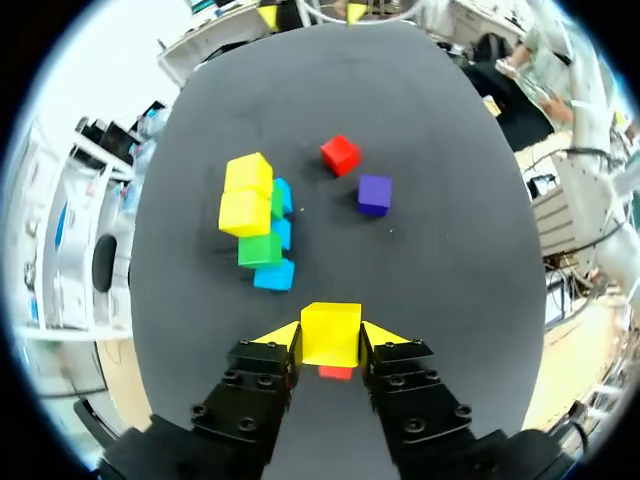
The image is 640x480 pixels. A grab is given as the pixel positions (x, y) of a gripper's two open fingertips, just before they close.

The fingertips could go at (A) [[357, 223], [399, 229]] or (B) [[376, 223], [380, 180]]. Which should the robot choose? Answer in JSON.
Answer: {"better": "B", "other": "slips"}

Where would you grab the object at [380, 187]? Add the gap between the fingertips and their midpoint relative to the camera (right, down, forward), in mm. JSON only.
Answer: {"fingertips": [[349, 197], [397, 202]], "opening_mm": 52, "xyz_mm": [47, -47, 218]}

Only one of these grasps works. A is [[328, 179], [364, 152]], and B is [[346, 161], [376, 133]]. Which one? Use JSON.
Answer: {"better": "A", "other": "finger_hits_object"}

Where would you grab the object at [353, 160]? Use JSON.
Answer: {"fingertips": [[318, 177], [362, 145]]}

